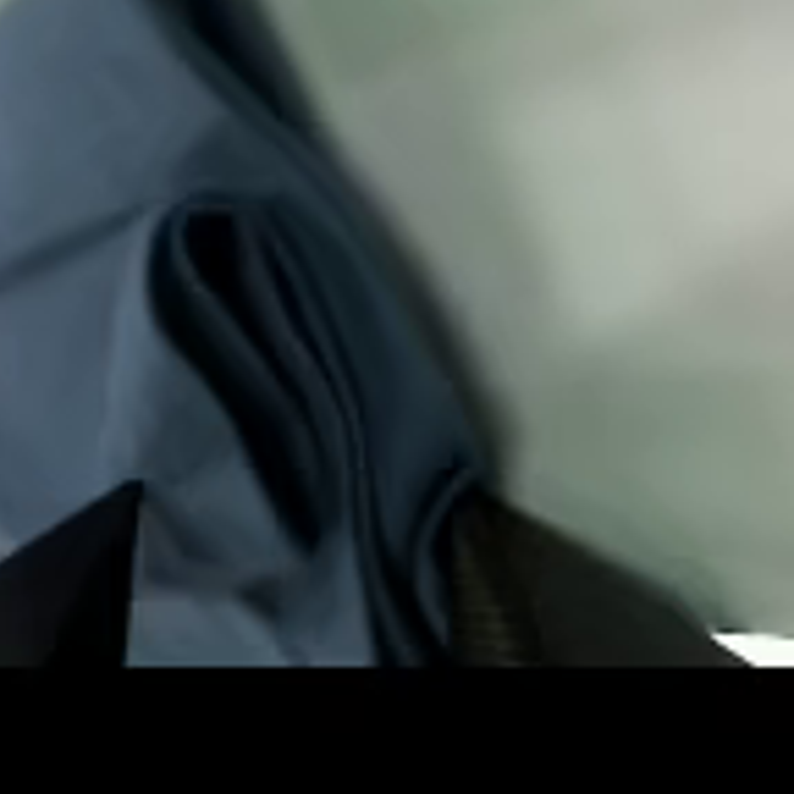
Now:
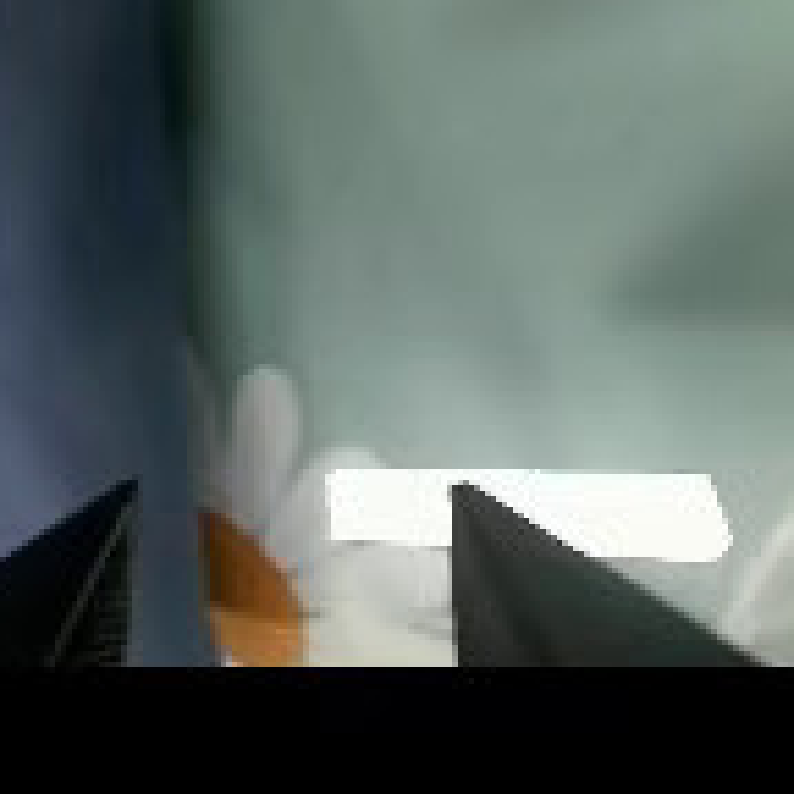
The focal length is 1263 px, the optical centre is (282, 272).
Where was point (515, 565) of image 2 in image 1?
on the gripper
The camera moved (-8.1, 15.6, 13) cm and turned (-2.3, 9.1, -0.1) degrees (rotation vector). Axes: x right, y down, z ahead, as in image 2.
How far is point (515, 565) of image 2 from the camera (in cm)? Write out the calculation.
Match in image 1: it moves with the camera, so can't triangulate
Depth by eye ≈ 16.2 cm
